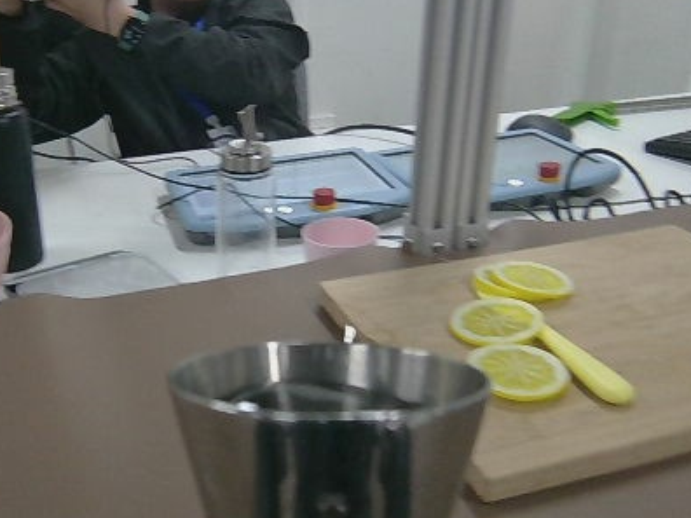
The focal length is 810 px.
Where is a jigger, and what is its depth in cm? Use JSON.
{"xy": [328, 449], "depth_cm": 13.9}
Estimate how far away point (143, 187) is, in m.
1.216
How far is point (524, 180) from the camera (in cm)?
107.1
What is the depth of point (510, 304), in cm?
55.4
